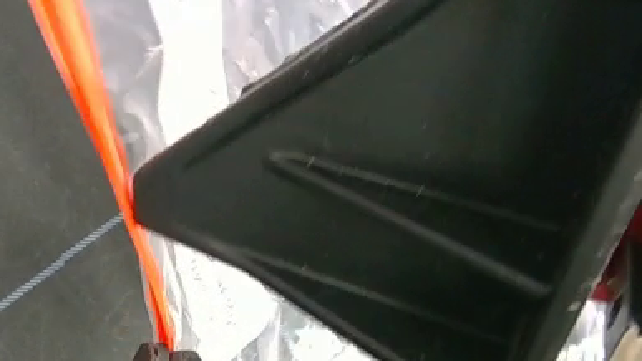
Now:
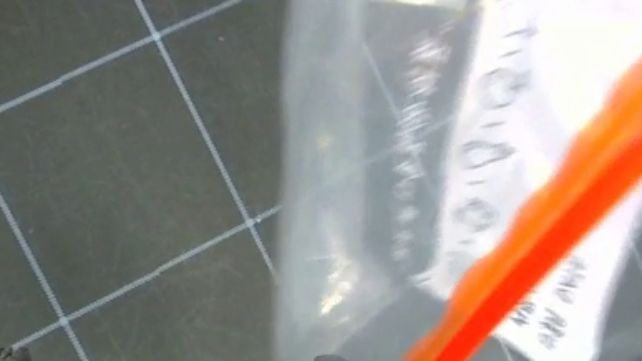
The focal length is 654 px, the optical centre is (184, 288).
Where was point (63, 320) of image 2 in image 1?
out of view
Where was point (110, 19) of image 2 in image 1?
out of view
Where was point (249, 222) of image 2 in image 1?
hidden
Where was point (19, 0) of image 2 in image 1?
out of view
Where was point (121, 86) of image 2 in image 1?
out of view
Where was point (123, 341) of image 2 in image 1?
out of view
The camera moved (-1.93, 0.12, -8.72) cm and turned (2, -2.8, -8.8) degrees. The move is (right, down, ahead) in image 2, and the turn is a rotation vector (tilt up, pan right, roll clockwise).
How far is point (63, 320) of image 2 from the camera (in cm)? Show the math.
Same point in image 1: out of view, so can't triangulate
Depth by eye ≈ 32.8 cm
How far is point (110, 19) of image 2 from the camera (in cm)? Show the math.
Same point in image 1: out of view, so can't triangulate
Depth by eye ≈ 33.2 cm
